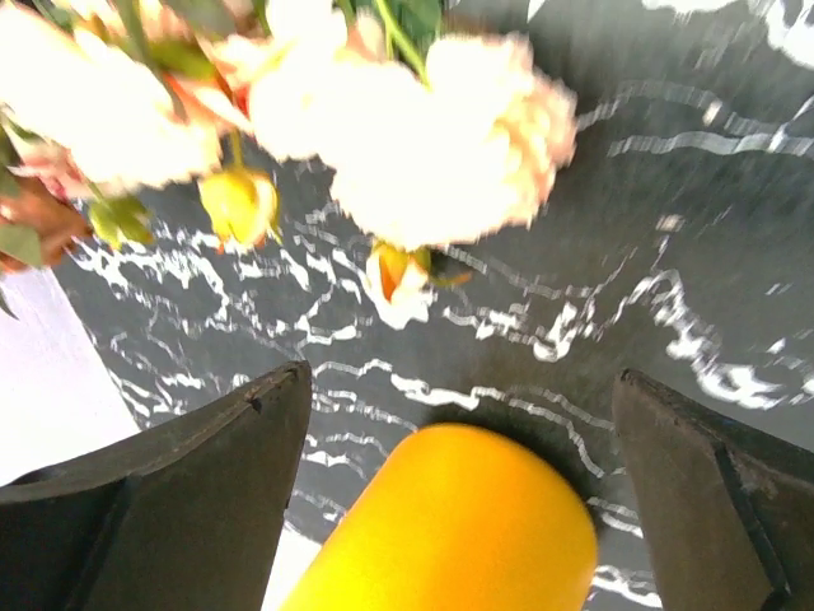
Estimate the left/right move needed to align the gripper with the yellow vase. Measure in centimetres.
0.1 cm right.
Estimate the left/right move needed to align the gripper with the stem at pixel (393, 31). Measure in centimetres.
2.1 cm left.
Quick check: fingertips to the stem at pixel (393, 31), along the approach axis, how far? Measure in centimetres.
9.4 cm.
